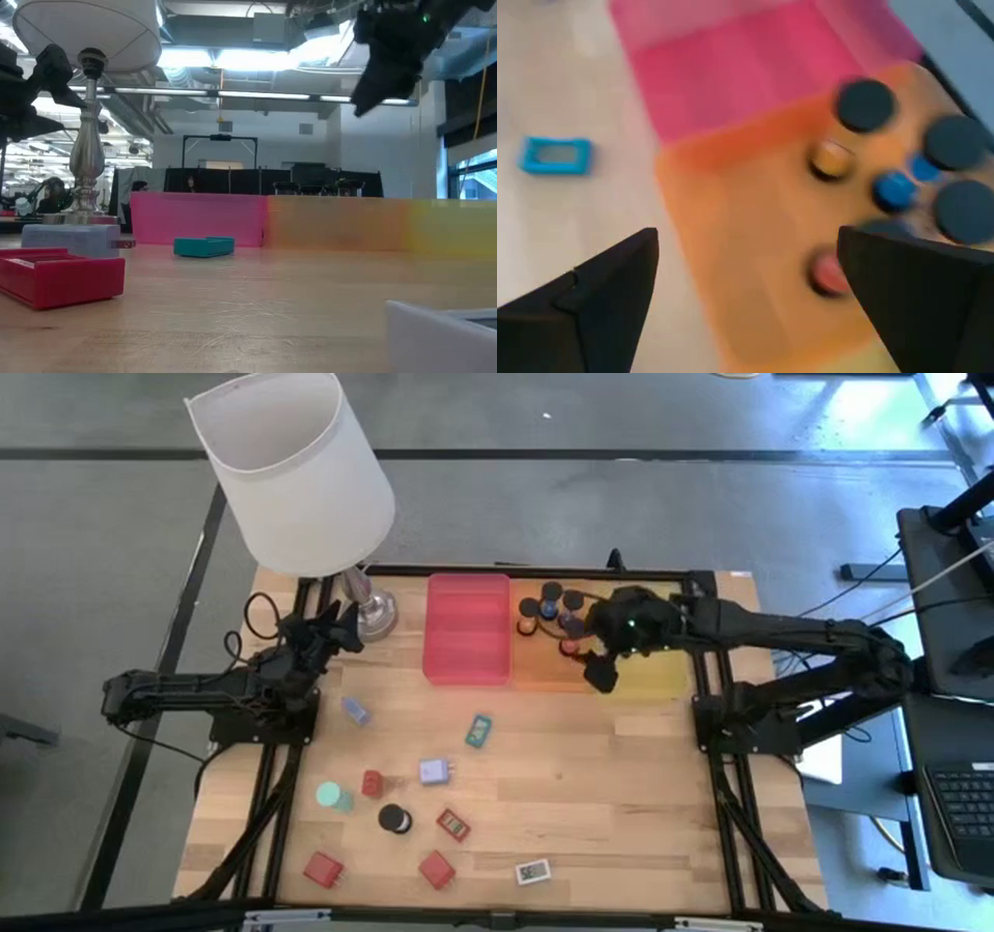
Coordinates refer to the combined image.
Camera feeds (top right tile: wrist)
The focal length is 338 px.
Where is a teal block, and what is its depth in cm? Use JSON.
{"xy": [555, 156], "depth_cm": 33.1}
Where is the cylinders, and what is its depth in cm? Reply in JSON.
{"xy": [893, 186], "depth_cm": 29.7}
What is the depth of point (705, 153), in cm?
29.6
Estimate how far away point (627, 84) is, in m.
0.374
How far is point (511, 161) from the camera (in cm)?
34.0
